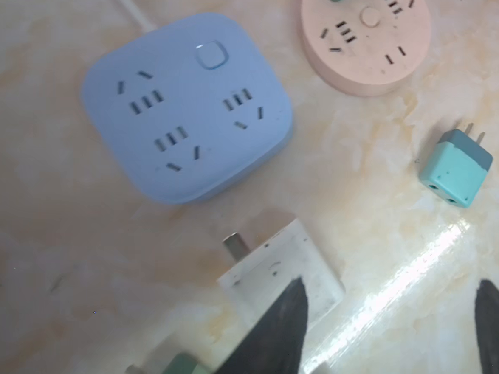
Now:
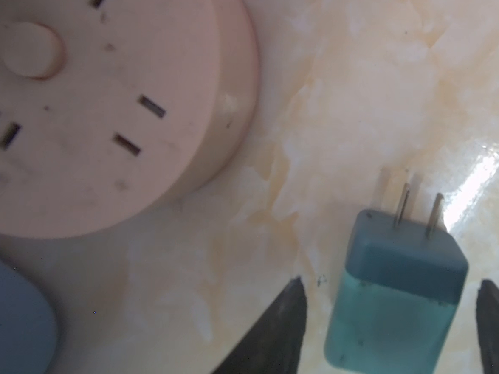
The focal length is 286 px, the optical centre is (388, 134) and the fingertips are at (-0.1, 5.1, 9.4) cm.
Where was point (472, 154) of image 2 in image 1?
[492, 129]
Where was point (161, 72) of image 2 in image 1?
[408, 41]
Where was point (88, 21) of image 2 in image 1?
[390, 16]
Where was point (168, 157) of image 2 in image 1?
[402, 69]
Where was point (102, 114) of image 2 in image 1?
[385, 46]
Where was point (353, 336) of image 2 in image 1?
[445, 169]
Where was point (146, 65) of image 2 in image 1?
[405, 37]
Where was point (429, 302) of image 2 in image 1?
[478, 166]
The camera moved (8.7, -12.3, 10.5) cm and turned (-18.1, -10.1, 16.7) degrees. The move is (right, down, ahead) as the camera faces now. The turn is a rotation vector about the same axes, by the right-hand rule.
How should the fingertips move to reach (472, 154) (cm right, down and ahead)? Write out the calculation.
Match in image 1: (492, 129)
Lens distortion: small
Without the rotation = (492, 129) rotated by (18.1, 10.1, -16.7) degrees = (543, -13)
Shift in y = -13 - 154 = -167 px
Pixels from centre = -13 - 134 = -147 px
Depth = (focal length · move down - pixels from centre · move ahead) / shift = (286 · (-12.3) - (-147) · 10.5) / (-167) = (-3517.8 - (-1543.5)) / (-167) = -1974.3 / (-167) = 11.8 cm
Right of the camera = (x - centre x) · depth / focal length = (472 - 388) · 11.8 / 286 = 3.5 cm
Down from the camera = (y - centre y) · depth / focal length = (154 - 134) · 11.8 / 286 = 0.8 cm
From the fingertips = (right, down, depth) - fingertips = (3.5, 0.8, 11.8) - (-0.1, 5.1, 9.4) = (3.6, -4.3, 2.4) cm
If I closed now, would that point be between the fingertips? no
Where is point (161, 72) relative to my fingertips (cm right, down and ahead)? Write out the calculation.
Match in image 1: (408, 41)
Lens distortion: small
Without the rotation = (408, 41) rotated by (18.1, 10.1, -16.7) degrees = (419, -88)
Shift in x = 419 - 161 = 258 px
Pixels from centre = 419 - 388 = 31 px
Depth = (focal length · move right - pixels from centre · move ahead) / shift = (286 · 8.7 - 31 · 10.5) / 258 = (2488.2 - 325.5) / 258 = 2162.7 / 258 = 8.4 cm
Right of the camera = (x - centre x) · depth / focal length = (161 - 388) · 8.4 / 286 = -6.7 cm
Down from the camera = (y - centre y) · depth / focal length = (72 - 134) · 8.4 / 286 = -1.8 cm
From the fingertips = (right, down, depth) - fingertips = (-6.7, -1.8, 8.4) - (-0.1, 5.1, 9.4) = (-6.6, -6.9, -1.0) cm
If I closed now, would that point be between the fingertips? no
